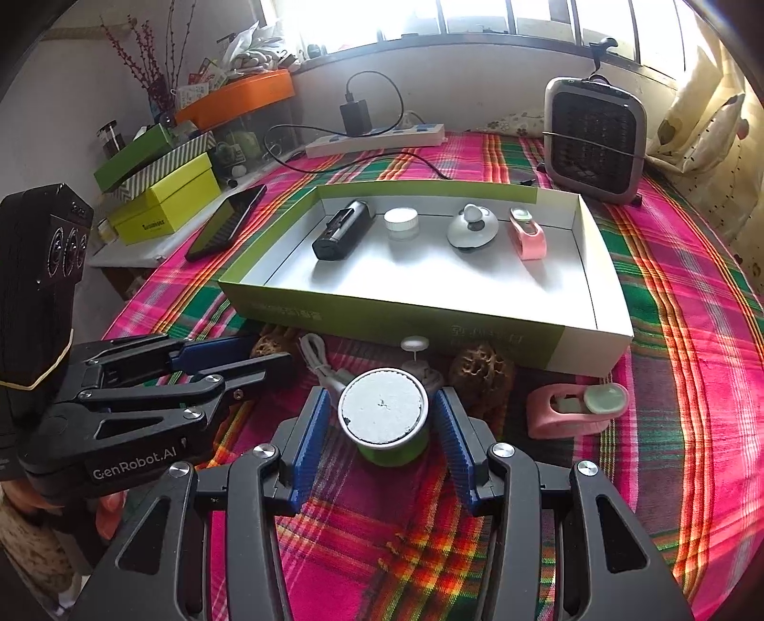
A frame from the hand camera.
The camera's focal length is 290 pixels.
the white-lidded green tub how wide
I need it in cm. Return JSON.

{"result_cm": 3.3}

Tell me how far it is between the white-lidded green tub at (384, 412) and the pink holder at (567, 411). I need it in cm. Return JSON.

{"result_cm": 7.5}

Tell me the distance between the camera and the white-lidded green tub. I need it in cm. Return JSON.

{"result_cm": 10.3}

